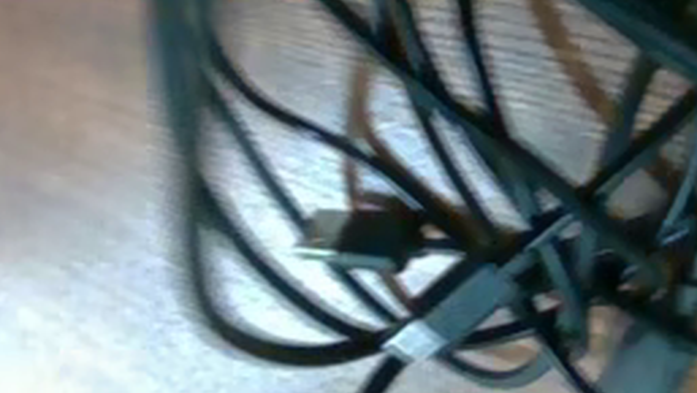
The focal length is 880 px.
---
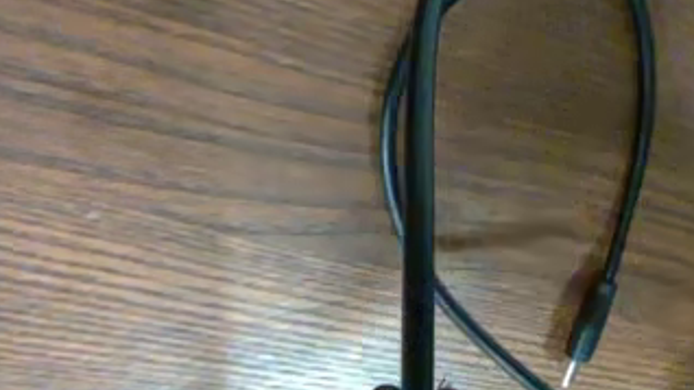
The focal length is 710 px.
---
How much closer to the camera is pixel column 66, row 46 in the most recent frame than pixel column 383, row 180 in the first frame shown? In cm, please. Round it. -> 8 cm
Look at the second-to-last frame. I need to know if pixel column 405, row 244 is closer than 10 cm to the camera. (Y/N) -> N
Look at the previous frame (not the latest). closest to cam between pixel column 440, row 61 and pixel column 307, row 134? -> Pixel column 440, row 61
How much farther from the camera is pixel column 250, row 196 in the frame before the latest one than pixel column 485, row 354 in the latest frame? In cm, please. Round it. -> 7 cm
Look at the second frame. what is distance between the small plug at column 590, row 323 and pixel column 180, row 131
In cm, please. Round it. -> 11 cm
